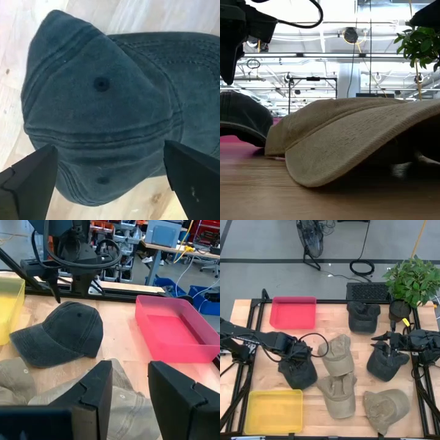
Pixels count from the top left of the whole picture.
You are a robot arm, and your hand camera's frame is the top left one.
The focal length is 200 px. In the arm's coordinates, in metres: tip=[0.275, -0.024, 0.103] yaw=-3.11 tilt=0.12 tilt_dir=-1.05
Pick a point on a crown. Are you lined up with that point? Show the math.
Crown: pixel (139, 97)
Where the gripper would land: (108, 137)
Error right in the picture ≈ 0.020 m
Error up in the picture ≈ 0.023 m
Picture right, in the arm's axes = (cos(yaw), sin(yaw)) = (cos(-3.11), sin(-3.11)) = (-1.000, -0.032)
Picture up, in the arm's axes = (-sin(yaw), cos(yaw)) = (0.032, -1.000)
Move = error right × picture right + error up × picture up = 0.020 × (-1.000, -0.032) + 0.023 × (0.032, -1.000) = (-0.019, -0.024) m
Target = tip + move = (0.275, -0.024) + (-0.019, -0.024) = (0.256, -0.048) m
Length of the move = √((-0.019)² + (-0.024)²) = 0.031 m
Lined up (within 0.02 m)? 0.031 ≥ 0.02, so no
